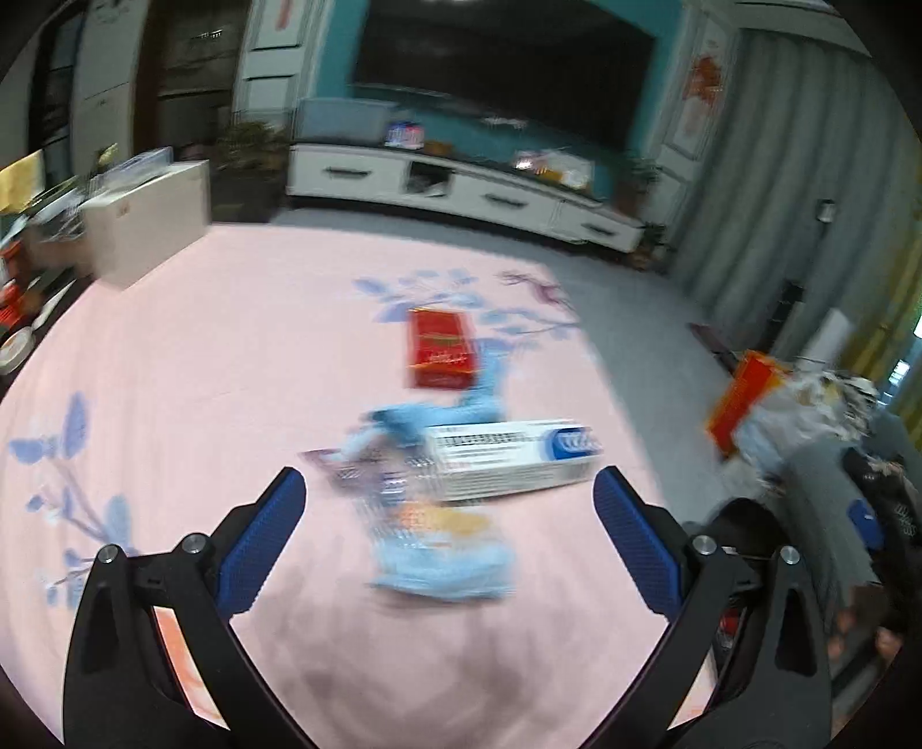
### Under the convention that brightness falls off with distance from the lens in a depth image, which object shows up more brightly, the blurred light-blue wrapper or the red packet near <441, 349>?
the blurred light-blue wrapper

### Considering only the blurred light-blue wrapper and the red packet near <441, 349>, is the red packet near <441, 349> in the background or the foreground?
the background

